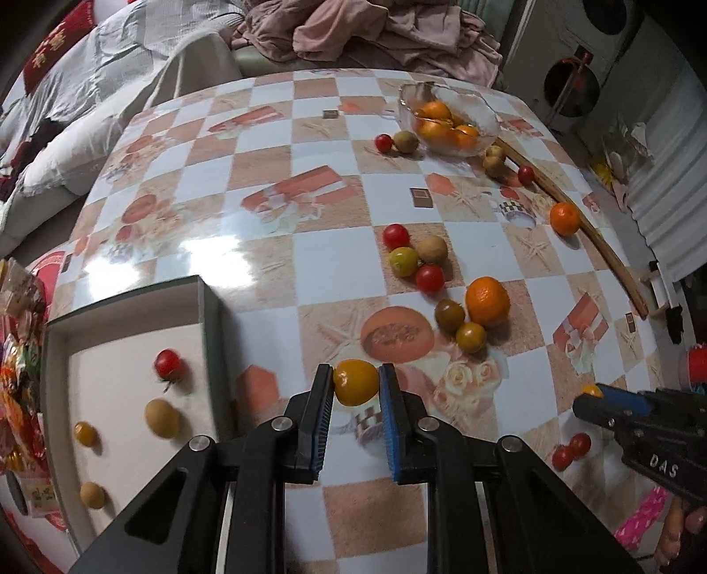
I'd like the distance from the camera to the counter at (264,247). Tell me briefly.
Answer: The distance between the lens and the counter at (264,247) is 8.3 inches.
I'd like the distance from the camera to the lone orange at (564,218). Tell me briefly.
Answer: The distance between the lens and the lone orange at (564,218) is 8.8 inches.
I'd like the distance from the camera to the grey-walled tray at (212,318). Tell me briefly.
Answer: The distance between the lens and the grey-walled tray at (212,318) is 6.5 inches.
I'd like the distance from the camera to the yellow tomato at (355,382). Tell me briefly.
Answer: The distance between the lens and the yellow tomato at (355,382) is 4.4 inches.
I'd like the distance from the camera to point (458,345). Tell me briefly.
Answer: The distance between the lens and point (458,345) is 7.3 inches.
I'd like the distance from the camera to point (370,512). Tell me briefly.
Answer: The distance between the lens and point (370,512) is 5.6 inches.
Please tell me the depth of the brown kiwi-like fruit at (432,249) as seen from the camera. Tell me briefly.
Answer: The brown kiwi-like fruit at (432,249) lies at roughly 7.7 inches from the camera.
